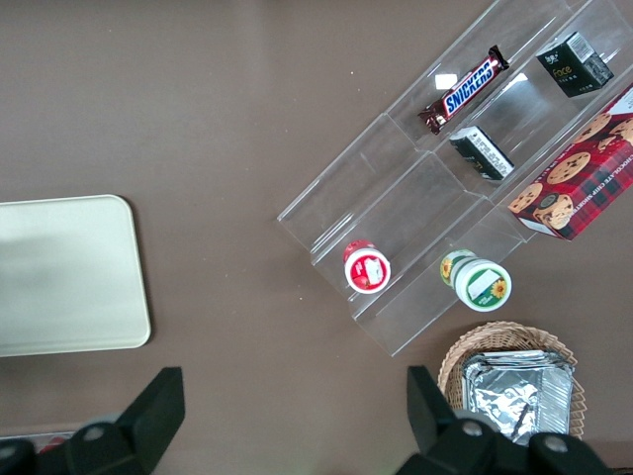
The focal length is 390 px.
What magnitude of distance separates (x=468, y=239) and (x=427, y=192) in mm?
95

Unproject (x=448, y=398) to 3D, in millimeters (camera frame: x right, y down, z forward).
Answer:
(206, 269, 646)

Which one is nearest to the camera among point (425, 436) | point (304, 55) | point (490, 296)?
point (425, 436)

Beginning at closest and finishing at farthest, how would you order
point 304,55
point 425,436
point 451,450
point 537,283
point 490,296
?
point 451,450
point 425,436
point 490,296
point 304,55
point 537,283

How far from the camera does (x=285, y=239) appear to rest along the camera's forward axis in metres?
0.625

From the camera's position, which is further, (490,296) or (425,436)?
(490,296)

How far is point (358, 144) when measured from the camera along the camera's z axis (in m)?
0.592

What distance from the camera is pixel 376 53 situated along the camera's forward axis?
573 mm

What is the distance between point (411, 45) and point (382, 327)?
429 millimetres

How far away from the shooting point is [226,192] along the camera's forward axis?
615mm

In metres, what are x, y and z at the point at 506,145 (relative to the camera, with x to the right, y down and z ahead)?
(0.271, -0.131, 0.581)

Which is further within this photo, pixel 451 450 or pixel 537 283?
pixel 537 283

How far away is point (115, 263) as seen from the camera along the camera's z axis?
0.639 m

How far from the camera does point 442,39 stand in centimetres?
56.7

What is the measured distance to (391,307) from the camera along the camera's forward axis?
60.9 centimetres

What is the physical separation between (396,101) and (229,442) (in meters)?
0.632

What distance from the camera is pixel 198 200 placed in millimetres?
619

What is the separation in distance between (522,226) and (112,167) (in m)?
0.613

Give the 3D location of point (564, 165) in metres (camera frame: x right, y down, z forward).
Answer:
(0.273, -0.078, 0.446)

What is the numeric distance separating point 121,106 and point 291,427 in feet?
1.930

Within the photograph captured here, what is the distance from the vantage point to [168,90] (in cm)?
59.0

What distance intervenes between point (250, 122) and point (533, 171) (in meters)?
0.411
